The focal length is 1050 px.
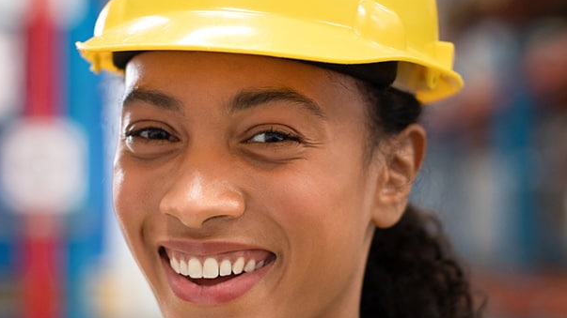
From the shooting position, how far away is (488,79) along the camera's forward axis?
23.8 feet

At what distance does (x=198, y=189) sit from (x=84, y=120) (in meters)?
2.72

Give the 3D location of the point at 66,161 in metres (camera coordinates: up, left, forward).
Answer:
(-0.01, 0.77, 3.76)

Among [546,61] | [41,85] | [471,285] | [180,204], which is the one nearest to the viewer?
[180,204]

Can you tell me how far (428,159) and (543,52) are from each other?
15.0 feet

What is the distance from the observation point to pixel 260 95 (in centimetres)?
151

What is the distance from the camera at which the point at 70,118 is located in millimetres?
4034

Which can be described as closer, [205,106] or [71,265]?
[205,106]

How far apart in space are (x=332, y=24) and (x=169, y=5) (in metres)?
0.24

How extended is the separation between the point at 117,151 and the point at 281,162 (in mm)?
294

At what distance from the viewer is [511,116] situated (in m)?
6.47

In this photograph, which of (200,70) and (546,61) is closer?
(200,70)

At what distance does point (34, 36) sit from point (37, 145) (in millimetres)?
474

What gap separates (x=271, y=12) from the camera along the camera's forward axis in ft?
4.86

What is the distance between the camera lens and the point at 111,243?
7260 mm

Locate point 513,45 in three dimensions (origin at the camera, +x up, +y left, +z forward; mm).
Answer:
(731, -1480, 6662)

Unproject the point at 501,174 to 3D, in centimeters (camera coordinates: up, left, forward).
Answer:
(-10, -142, 677)

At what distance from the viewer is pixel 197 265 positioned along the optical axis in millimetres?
1525

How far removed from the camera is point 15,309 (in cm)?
434

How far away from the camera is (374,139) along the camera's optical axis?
5.39 ft

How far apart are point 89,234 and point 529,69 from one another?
333 centimetres

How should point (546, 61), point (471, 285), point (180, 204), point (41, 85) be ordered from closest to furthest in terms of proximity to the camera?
point (180, 204)
point (471, 285)
point (41, 85)
point (546, 61)

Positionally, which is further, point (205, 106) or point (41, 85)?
point (41, 85)
